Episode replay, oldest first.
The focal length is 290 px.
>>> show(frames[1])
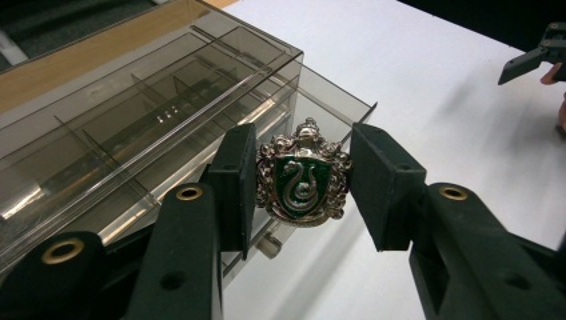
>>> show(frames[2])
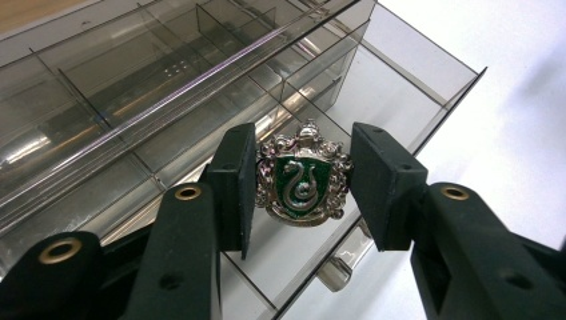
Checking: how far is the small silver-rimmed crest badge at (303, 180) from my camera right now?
10.7 cm.
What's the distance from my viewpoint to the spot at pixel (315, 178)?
10.7 cm.
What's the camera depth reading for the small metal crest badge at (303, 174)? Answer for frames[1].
10.4 cm.
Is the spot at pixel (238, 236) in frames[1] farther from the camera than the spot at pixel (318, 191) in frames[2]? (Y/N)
N.
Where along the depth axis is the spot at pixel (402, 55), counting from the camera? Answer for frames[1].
42.1 cm.
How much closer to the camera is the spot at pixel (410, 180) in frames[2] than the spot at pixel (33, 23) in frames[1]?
123.5 cm.
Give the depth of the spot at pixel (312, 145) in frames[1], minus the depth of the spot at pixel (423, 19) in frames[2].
-21.8 cm.
